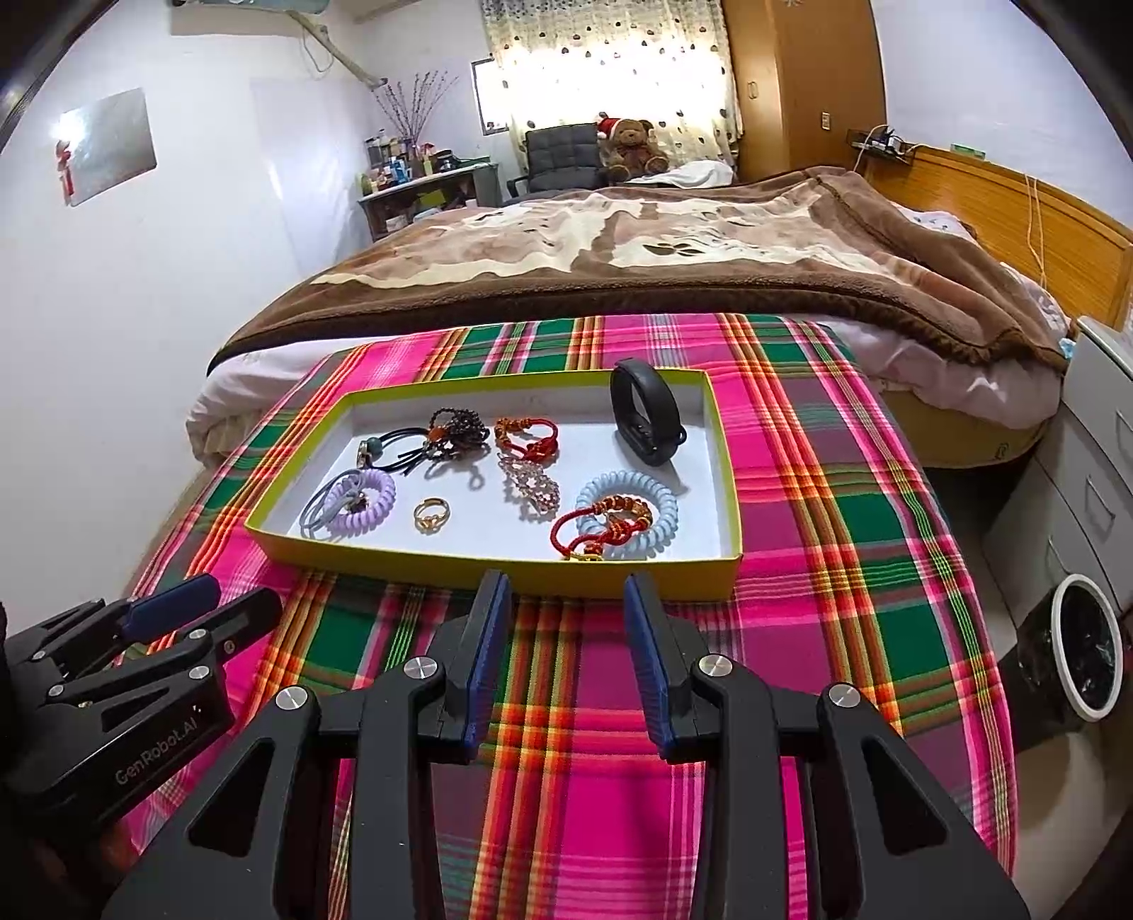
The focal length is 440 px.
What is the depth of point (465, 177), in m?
2.022
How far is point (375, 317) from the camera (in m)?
0.599
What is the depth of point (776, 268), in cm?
63.6
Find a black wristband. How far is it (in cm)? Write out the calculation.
Position in the image: (655, 439)
Edges: (628, 358), (662, 463)
Apparent size = √((662 - 628)² + (463 - 358)²) = 110 px
Actual size ≈ 6.2 cm
Distance from the camera = focal length × actual size / apparent size = 440 × 6.2 / 110 = 24.8 cm
